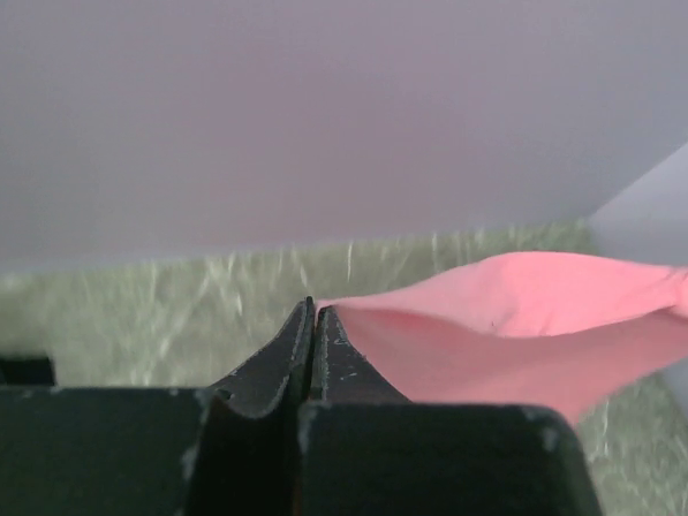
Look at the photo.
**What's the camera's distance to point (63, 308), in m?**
around 0.537 m

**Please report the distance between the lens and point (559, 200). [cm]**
around 78.3 cm

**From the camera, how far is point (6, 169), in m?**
around 0.409 m

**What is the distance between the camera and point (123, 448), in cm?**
around 3.1 cm

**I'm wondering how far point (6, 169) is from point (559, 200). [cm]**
around 78.1 cm

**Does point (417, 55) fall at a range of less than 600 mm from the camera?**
yes

